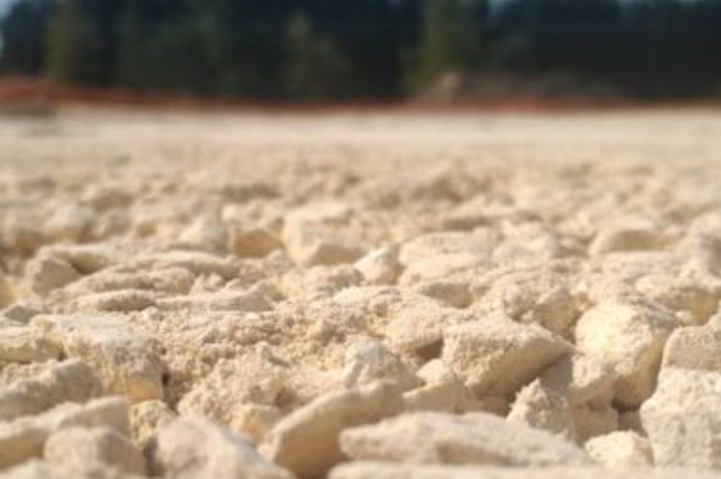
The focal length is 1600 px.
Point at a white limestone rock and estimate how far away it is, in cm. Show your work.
Location: (457, 442)
Endpoints: (340, 436), (586, 455)
Span in pixels = √((586 − 340)² + (455 − 436)²) = 247 px
Physical span ≈ 5.1 cm
Depth = focal length × physical span / span in pixels = 1600 × 5.1 / 247 = 33.0 cm
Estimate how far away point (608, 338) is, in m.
0.423
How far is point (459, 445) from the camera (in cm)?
33.1
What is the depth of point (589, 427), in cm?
39.0
